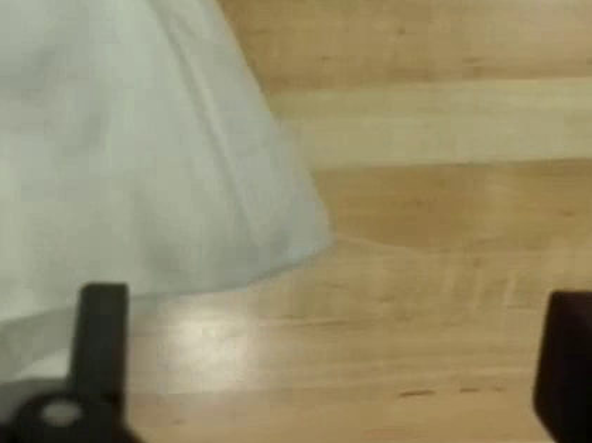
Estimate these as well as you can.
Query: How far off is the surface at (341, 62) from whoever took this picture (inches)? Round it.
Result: 12 inches
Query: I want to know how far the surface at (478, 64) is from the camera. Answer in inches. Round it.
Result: 13 inches
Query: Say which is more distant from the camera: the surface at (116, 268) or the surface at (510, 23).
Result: the surface at (510, 23)
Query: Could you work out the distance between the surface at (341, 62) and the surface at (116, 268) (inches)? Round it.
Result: 4 inches
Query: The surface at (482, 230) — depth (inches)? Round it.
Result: 13 inches
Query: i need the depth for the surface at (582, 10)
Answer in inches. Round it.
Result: 13 inches
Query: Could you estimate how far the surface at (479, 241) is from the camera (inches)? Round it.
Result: 14 inches
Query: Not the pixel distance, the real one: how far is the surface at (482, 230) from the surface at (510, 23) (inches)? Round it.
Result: 3 inches
